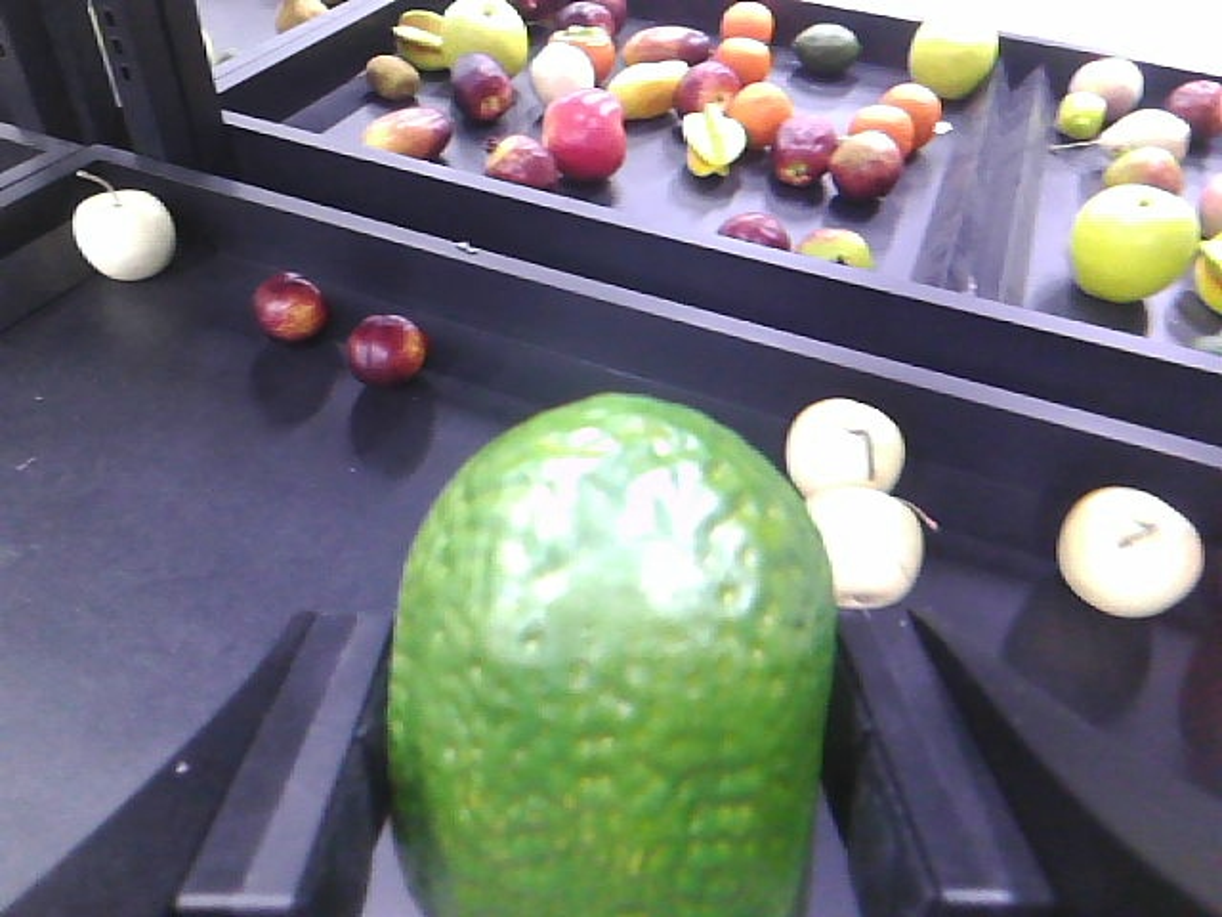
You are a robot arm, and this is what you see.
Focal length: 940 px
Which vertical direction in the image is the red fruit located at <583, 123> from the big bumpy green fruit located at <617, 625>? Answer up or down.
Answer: Up.
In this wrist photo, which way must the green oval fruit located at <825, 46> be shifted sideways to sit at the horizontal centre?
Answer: Left.
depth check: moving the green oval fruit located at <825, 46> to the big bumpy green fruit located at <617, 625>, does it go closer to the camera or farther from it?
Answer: Closer.
